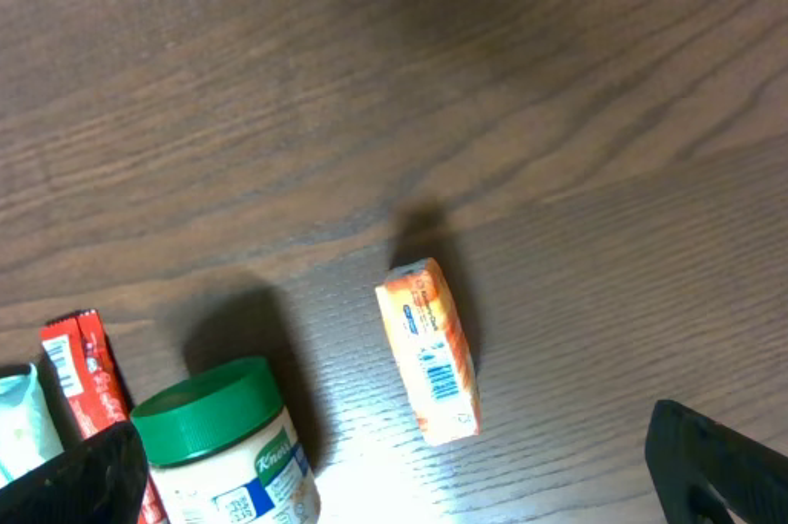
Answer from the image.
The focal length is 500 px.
Q1. Along the direction of approach, how far does the slim red stick packet at (72, 336) lie ahead of the tips? In metres, please.
A1. ~0.157 meters.

Q2. Give the end-effector-frame move to the jar at (229, 466), all three parts. In metres, please.
A2. Left: 0.065 meters, down: 0.090 meters, forward: 0.084 meters.

Q3. What's the remaining forward stroke to the orange box at (423, 328)? In metres, please.
A3. ~0.107 meters.

Q4. What lateral correction lines the TCP up with the orange box at (423, 328)? In metres, please.
A4. Right: 0.016 meters.

Q5. Give the lateral move that would center the gripper on the slim red stick packet at (72, 336). In metres, please.
A5. Left: 0.170 meters.

